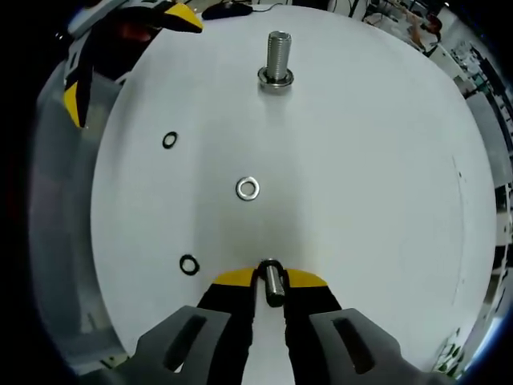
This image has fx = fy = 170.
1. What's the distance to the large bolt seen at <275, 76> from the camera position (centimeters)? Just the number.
13
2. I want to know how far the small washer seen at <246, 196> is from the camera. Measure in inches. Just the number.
5
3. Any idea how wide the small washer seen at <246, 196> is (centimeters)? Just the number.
2
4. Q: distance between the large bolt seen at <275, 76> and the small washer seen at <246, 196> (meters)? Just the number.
0.12
